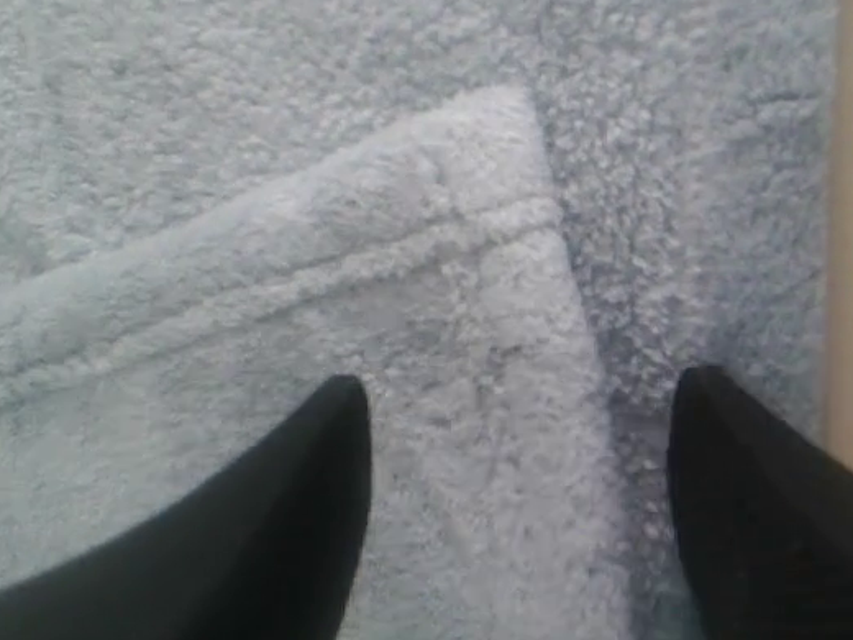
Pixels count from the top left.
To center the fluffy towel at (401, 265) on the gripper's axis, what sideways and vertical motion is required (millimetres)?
Left by 21 millimeters, then up by 25 millimeters.
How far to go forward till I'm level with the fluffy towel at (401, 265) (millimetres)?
~18 millimeters.
